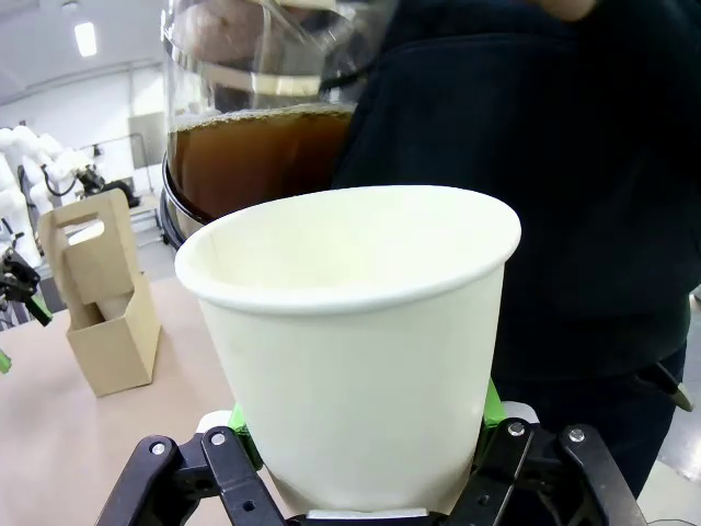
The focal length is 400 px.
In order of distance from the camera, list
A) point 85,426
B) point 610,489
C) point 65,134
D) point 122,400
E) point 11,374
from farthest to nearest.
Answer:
1. point 65,134
2. point 11,374
3. point 122,400
4. point 85,426
5. point 610,489

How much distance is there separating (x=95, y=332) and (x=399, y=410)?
1.414ft

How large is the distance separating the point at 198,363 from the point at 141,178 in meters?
5.975

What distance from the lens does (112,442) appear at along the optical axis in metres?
0.333

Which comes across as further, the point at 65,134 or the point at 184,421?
the point at 65,134

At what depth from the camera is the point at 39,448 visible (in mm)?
310

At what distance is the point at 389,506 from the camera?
8.8 centimetres

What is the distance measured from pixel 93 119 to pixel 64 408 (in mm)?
6189

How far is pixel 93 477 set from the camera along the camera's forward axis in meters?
0.285

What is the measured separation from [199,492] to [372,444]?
5.4 cm

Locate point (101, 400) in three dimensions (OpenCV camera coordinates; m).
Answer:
(-0.300, 0.156, 0.400)

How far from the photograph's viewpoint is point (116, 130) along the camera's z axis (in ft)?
16.726

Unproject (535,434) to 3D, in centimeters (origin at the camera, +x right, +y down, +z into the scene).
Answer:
(4.9, 4.3, 9.2)

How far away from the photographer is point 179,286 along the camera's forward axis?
733mm

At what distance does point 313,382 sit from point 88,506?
0.341m

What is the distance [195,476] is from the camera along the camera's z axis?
0.293 ft

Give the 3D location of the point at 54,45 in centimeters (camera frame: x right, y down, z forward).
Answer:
(-325.5, -247.9, 300.1)

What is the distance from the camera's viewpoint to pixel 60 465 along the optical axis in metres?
0.293

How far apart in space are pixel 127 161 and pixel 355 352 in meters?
6.448

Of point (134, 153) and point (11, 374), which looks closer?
point (11, 374)

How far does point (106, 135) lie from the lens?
503.3 cm

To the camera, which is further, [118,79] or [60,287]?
[118,79]

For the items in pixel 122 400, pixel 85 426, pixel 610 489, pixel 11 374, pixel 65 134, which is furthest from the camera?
pixel 65 134
